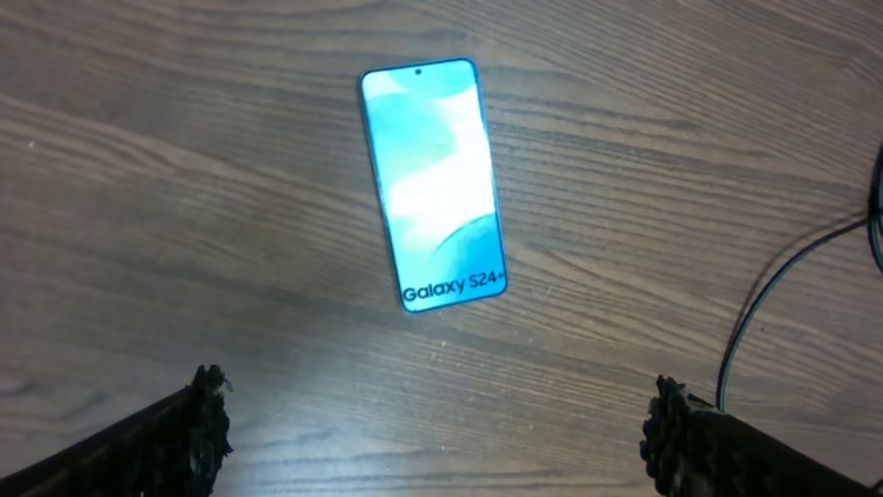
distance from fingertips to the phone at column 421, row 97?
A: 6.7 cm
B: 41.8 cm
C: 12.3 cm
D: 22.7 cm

D

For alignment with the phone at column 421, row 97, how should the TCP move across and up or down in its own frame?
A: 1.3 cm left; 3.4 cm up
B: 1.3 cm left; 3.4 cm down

A

